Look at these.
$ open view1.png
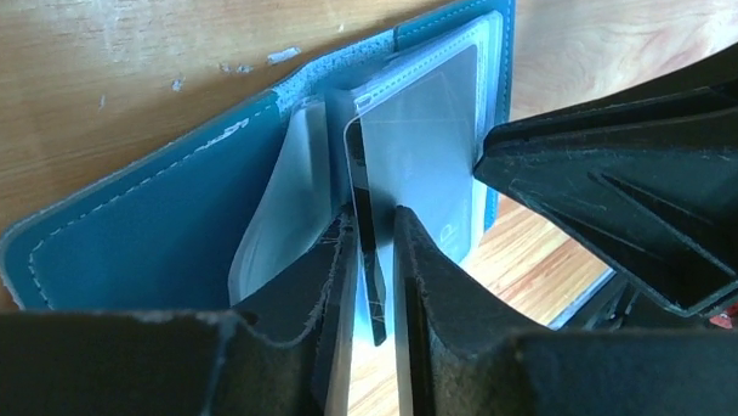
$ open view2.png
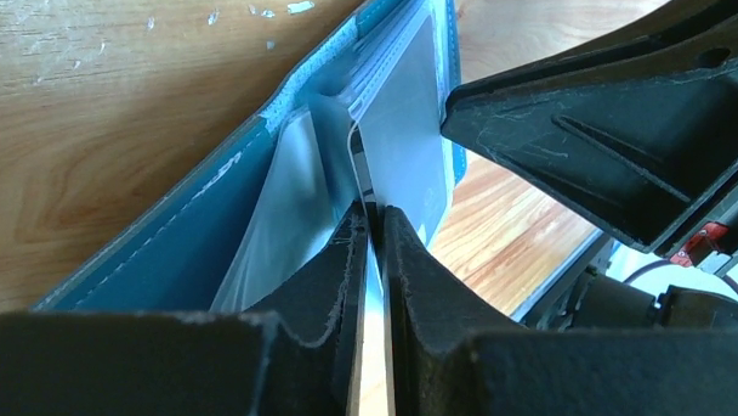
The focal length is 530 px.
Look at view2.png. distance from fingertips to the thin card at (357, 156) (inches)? about 0.9 in
